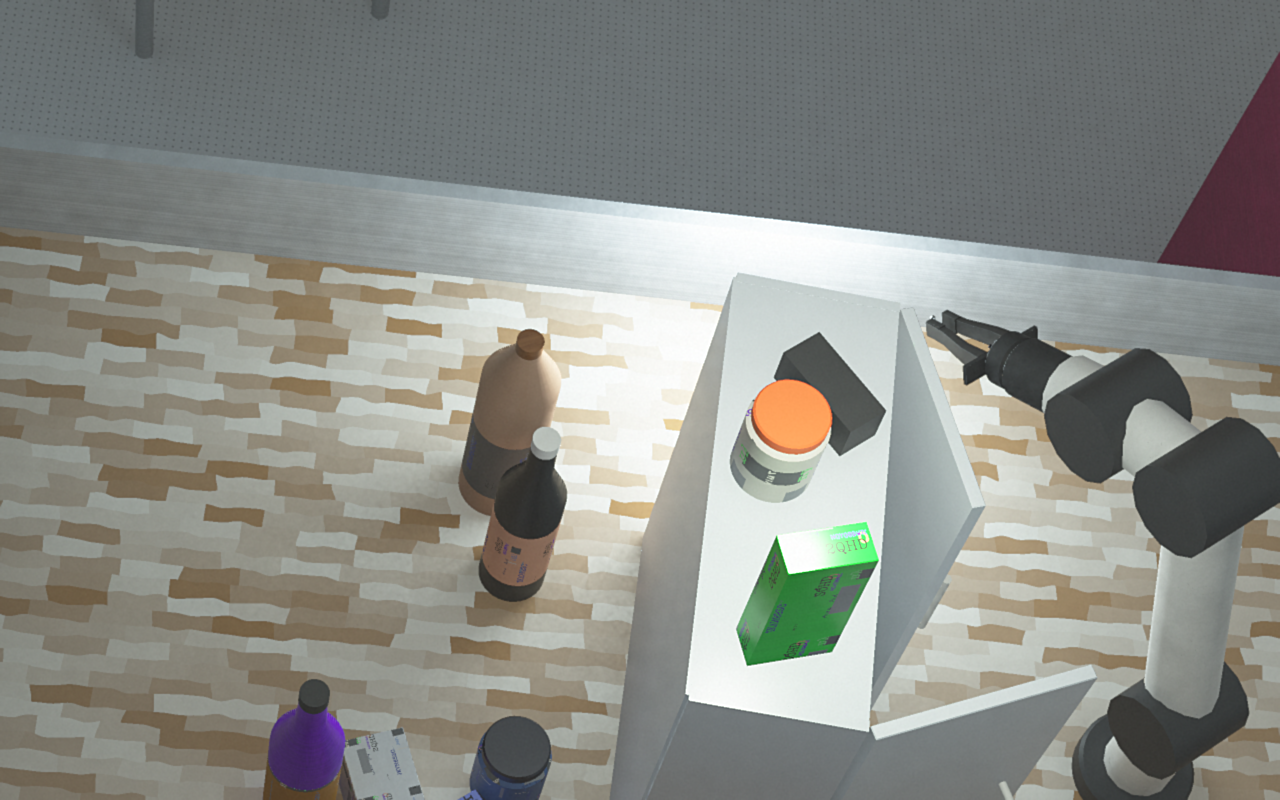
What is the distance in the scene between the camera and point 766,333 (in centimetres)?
265.4

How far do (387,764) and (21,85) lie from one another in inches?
66.36

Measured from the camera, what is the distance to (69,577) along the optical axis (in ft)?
9.825

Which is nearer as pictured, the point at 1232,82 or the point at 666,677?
the point at 666,677

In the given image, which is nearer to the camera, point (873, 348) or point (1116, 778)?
point (873, 348)

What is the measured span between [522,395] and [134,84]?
4.916ft

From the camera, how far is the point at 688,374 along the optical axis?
326.5 cm

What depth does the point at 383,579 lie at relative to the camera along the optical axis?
10.029 feet

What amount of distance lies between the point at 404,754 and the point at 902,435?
628mm

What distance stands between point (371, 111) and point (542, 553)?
4.654 ft

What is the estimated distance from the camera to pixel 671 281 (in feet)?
10.774

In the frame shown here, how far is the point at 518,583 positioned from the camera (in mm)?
3030

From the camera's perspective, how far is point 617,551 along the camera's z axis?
3124 mm

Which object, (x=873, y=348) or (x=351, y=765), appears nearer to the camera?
(x=873, y=348)

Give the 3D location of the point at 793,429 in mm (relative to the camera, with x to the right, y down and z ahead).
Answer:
(140, 27, 2477)

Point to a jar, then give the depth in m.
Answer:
(511, 760), 2.854 m

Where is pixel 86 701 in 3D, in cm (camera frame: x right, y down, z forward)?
(-59.5, 32.4, 292.3)

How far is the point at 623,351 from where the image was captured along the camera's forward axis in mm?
3267

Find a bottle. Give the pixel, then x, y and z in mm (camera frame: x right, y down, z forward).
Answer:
(305,749), at (-332, 347, 2700)
